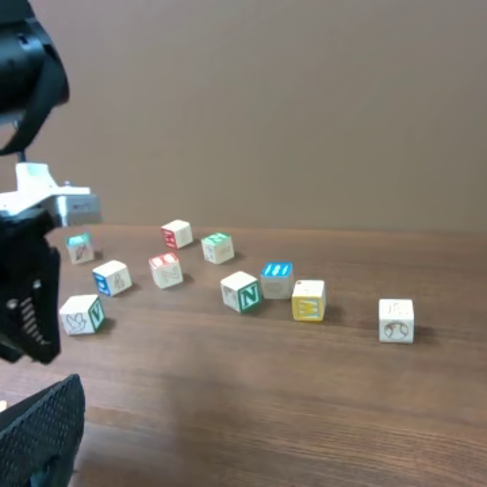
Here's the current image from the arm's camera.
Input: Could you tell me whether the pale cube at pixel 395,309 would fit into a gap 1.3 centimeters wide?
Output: No.
